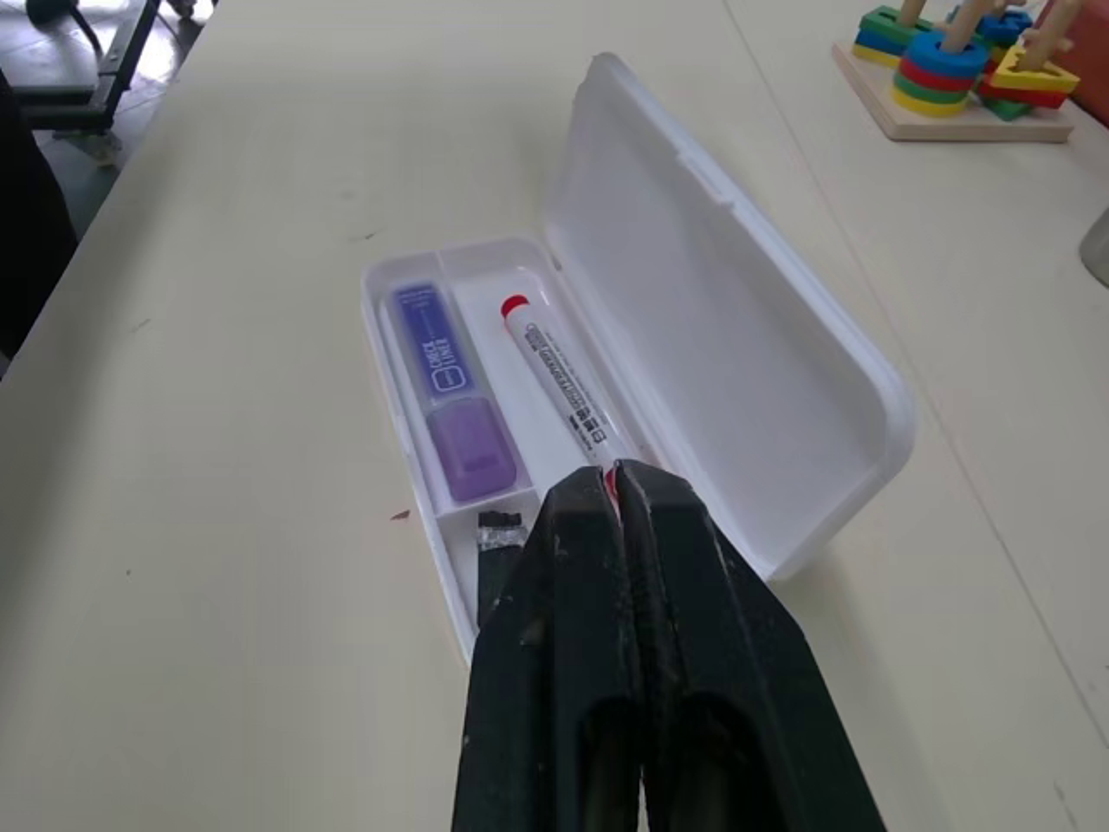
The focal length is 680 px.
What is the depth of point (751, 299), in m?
0.209
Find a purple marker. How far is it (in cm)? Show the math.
Location: (463, 420)
Opposite edges: (422, 400), (478, 380)
Apparent size = √((478 - 422)² + (400 - 380)²) = 59 px
Actual size ≈ 2.5 cm
Depth = focal length · actual size / apparent size = 680 · 2.5 / 59 = 28.8 cm
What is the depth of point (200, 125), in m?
0.406
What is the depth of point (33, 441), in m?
0.263
